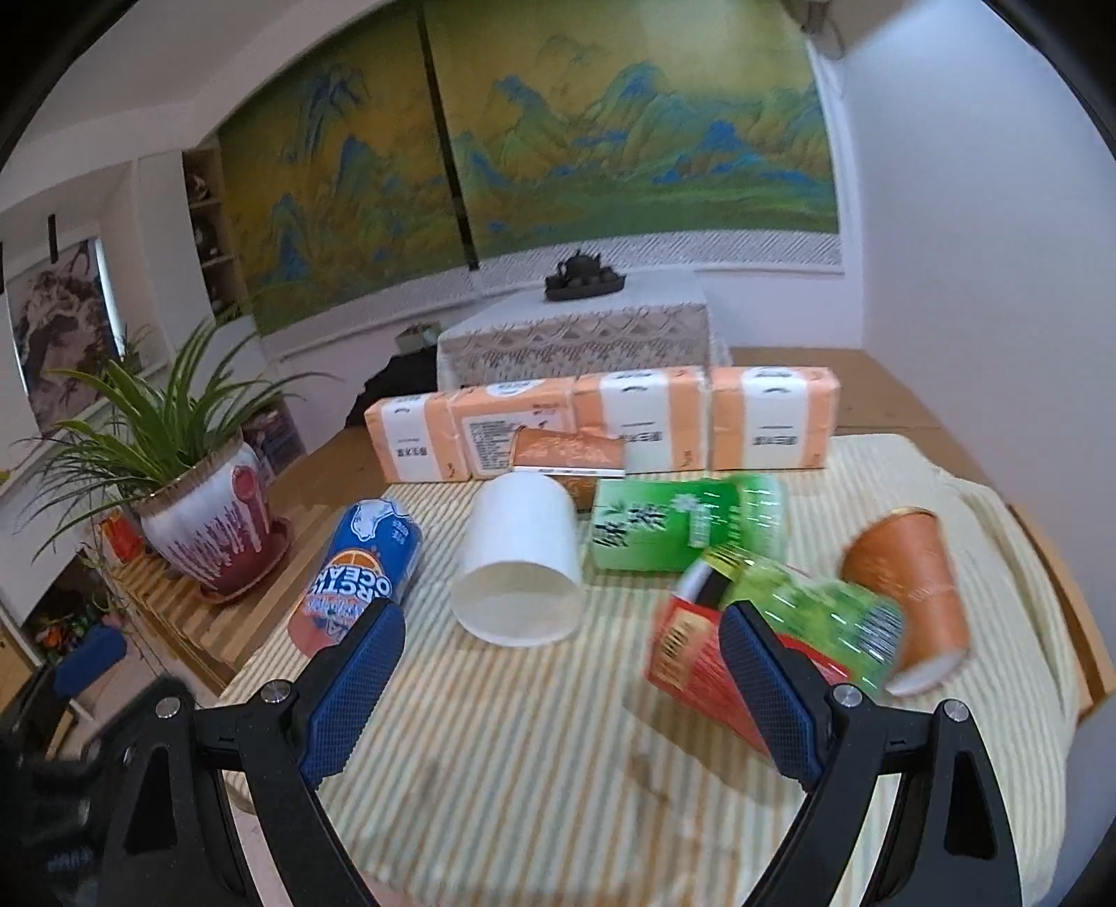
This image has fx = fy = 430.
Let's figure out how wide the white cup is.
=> 2.6 inches.
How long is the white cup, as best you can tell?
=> 4.4 inches.
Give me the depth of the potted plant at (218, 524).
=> 12.4 inches.
